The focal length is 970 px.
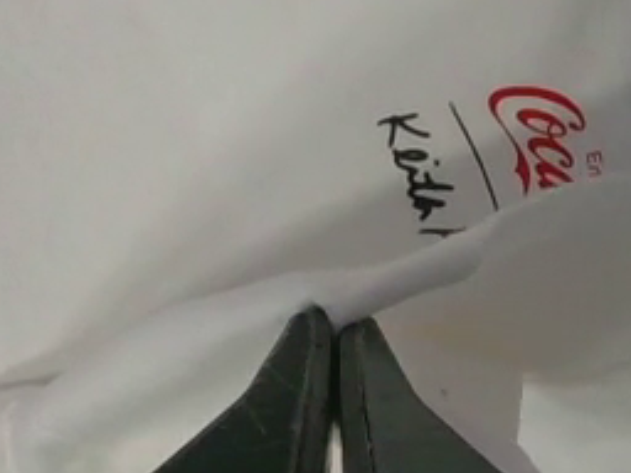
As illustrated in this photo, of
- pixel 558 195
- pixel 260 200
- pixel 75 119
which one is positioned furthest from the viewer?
pixel 75 119

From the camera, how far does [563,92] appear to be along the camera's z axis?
0.684ft

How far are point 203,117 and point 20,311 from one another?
0.12 meters

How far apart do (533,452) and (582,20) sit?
0.360ft

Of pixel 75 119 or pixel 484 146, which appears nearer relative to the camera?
pixel 484 146

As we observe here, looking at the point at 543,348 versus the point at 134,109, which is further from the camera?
the point at 134,109

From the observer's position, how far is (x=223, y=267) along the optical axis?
0.911 feet

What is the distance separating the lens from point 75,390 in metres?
0.31

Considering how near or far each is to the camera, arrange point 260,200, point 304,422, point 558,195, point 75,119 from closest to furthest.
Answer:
1. point 304,422
2. point 558,195
3. point 260,200
4. point 75,119

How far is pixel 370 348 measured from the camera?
0.406 feet

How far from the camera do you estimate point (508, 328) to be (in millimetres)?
237

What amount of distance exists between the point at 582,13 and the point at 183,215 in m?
0.13

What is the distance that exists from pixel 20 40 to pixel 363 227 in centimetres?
11.5

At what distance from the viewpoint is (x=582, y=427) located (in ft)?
0.78

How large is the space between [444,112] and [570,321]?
0.06m

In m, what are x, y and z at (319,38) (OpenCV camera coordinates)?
(0.001, -0.048, 0.232)

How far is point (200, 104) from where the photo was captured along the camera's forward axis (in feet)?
0.84

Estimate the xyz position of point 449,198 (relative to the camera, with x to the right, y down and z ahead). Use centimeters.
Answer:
(3.2, -0.9, 23.3)

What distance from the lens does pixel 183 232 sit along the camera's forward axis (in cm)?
28.0

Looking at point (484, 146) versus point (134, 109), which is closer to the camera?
point (484, 146)

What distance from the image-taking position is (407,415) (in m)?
0.10

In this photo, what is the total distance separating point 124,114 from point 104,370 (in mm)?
83

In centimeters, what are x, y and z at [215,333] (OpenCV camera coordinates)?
(-2.8, 2.7, 27.6)
